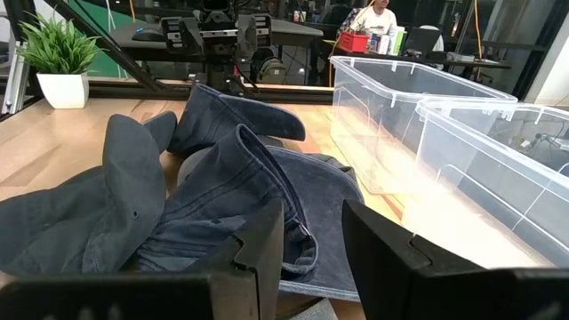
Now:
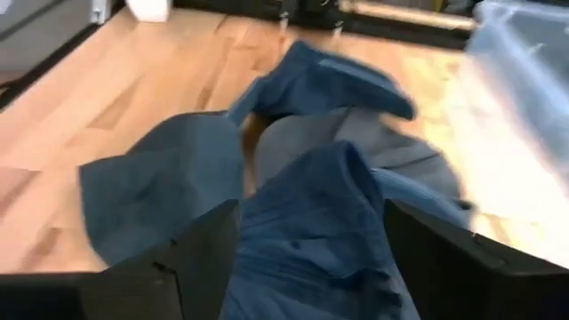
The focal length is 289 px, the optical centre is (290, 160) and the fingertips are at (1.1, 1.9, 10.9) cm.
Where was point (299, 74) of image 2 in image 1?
[204, 107]
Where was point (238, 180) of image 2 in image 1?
[159, 182]
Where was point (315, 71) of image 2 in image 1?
[217, 103]
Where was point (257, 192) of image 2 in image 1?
[176, 190]
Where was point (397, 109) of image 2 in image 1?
[293, 130]
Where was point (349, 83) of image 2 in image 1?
[248, 109]
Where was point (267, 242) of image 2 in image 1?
[190, 224]
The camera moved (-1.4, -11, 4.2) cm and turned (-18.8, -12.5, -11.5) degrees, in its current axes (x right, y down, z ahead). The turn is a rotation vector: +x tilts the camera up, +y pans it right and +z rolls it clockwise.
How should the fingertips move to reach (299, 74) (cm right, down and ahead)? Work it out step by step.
In image 1: (204, 107)
Lens distortion: small
With the camera's turn undone = (204, 107) rotated by (18.8, 12.5, 11.5) degrees = (286, -9)
Disparity in y = -9 - 74 = -83 px
Pixels from centre = -9 - 160 = -169 px
Depth = (focal length * move down - pixels from centre * move ahead) / disparity = (289 * (-11) - (-169) * 4.2) / (-83) = (-3179 - (-709.8)) / (-83) = -2469.2 / (-83) = 29.7 cm
Right of the camera = (x - centre x) * depth / focal length = (299 - 290) * 29.7 / 289 = 0.9 cm
Down from the camera = (y - centre y) * depth / focal length = (74 - 160) * 29.7 / 289 = -8.8 cm
Offset = (right, down, depth) - fingertips = (0.9, -8.8, 29.7) - (1.1, 1.9, 10.9) = (-0.2, -10.7, 18.8) cm
Between the fingers? no
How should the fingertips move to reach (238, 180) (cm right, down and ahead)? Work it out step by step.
In image 1: (159, 182)
Lens distortion: small
With the camera's turn undone = (159, 182) rotated by (18.8, 12.5, 11.5) degrees = (233, 68)
Disparity in y = 68 - 180 = -112 px
Pixels from centre = 68 - 160 = -92 px
Depth = (focal length * move down - pixels from centre * move ahead) / disparity = (289 * (-11) - (-92) * 4.2) / (-112) = (-3179 - (-386.4)) / (-112) = -2792.6 / (-112) = 24.9 cm
Right of the camera = (x - centre x) * depth / focal length = (238 - 290) * 24.9 / 289 = -4.5 cm
Down from the camera = (y - centre y) * depth / focal length = (180 - 160) * 24.9 / 289 = 1.7 cm
Offset = (right, down, depth) - fingertips = (-4.5, 1.7, 24.9) - (1.1, 1.9, 10.9) = (-5.6, -0.2, 14.0) cm
Between the fingers? no
